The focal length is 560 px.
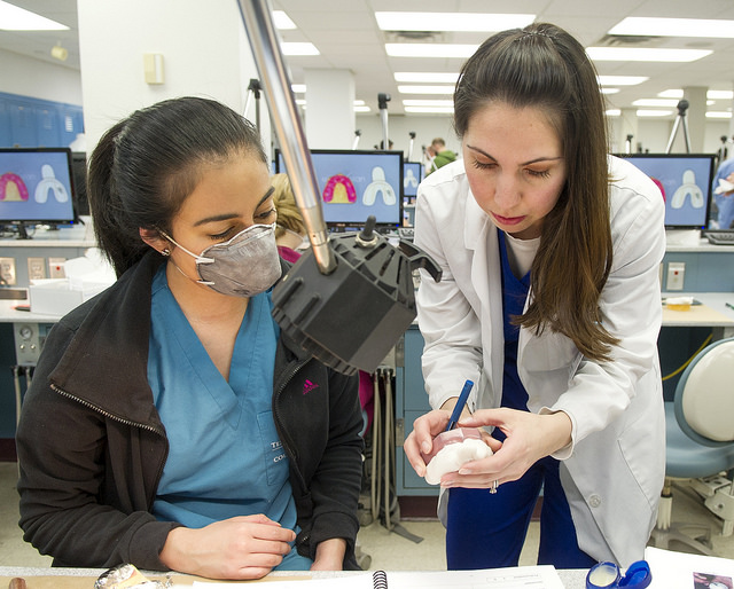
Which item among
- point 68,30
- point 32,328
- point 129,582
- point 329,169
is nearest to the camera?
point 129,582

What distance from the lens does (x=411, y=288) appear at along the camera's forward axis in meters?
0.47

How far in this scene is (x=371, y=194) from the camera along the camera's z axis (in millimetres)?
2920

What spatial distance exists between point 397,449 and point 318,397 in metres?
1.32

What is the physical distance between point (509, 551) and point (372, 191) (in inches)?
80.8

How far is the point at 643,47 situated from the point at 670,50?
0.46 meters

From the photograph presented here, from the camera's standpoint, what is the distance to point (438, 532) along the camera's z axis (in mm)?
2252

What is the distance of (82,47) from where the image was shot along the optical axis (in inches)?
121

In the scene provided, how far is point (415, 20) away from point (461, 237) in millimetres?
5488

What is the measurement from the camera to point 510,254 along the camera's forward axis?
111 centimetres

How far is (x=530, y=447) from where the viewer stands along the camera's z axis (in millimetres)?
796

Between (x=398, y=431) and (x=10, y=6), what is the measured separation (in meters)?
6.34

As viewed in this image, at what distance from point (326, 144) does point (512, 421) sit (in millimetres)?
8141

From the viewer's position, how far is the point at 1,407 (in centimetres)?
283

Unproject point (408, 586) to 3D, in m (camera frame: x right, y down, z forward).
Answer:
(0.05, 0.36, 0.70)

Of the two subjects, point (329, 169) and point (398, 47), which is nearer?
point (329, 169)

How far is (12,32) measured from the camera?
6895 millimetres

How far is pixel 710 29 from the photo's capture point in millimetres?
6066

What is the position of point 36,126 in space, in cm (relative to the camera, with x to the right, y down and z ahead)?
(-495, -251, 843)

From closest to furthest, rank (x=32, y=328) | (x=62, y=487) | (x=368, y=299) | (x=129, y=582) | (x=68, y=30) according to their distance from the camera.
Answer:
(x=368, y=299)
(x=129, y=582)
(x=62, y=487)
(x=32, y=328)
(x=68, y=30)

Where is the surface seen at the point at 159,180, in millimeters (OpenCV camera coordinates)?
(-324, -179, 882)

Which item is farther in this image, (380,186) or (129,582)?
(380,186)

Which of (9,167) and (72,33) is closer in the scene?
(9,167)
